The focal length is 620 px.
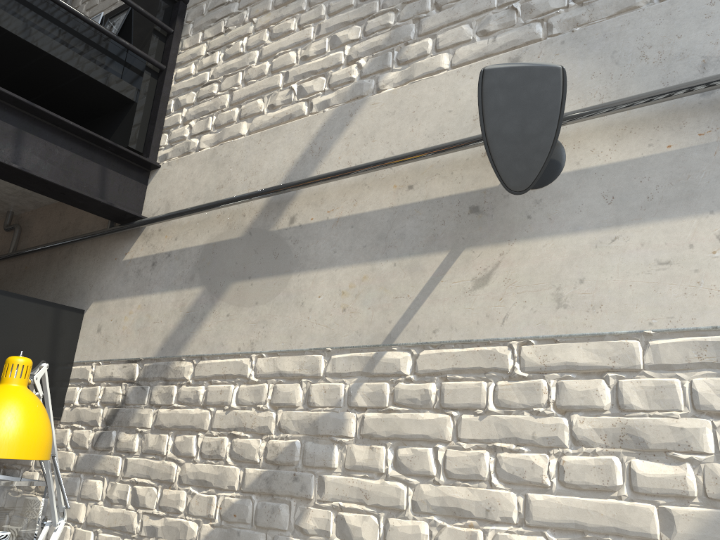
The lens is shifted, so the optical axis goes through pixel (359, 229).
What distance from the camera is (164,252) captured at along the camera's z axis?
90.2 inches

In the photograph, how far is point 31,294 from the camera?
2759 mm

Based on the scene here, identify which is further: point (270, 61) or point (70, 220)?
point (70, 220)

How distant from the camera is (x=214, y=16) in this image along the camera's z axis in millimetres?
2619

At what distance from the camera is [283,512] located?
64.0 inches

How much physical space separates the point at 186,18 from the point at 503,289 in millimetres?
2002

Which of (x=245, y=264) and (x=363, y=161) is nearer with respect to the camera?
(x=363, y=161)

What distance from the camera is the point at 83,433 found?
2219 mm

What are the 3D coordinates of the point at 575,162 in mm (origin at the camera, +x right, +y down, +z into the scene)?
(508, -159, 1466)

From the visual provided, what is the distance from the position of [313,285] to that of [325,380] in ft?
0.92

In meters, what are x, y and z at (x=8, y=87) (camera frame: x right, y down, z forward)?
(-1.41, -0.57, 2.50)

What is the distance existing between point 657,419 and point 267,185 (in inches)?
53.0

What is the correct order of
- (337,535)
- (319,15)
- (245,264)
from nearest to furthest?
1. (337,535)
2. (245,264)
3. (319,15)

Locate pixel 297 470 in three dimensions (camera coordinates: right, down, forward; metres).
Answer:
(-0.17, 0.64, 1.65)

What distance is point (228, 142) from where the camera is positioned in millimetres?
2280

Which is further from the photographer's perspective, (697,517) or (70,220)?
(70,220)

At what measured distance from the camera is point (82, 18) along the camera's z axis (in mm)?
2338

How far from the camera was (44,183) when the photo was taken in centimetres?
212

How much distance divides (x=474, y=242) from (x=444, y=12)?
75 centimetres

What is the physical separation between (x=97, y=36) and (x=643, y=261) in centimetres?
232

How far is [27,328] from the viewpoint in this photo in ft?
7.47

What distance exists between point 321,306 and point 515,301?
1.89 feet

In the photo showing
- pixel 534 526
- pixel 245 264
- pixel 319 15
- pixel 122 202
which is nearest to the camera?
pixel 534 526
